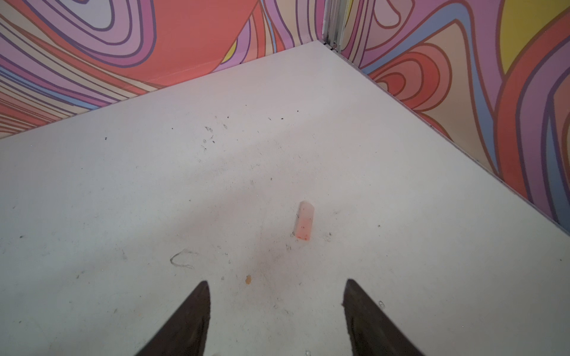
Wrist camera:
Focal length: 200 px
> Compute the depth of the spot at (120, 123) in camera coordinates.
around 34.9 centimetres
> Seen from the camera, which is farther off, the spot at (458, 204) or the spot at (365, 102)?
the spot at (365, 102)
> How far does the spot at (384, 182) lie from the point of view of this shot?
around 25.2 centimetres
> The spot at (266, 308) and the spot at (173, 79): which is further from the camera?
the spot at (173, 79)
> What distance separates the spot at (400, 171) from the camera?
around 25.9 centimetres
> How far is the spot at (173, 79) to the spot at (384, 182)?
around 44.5 centimetres
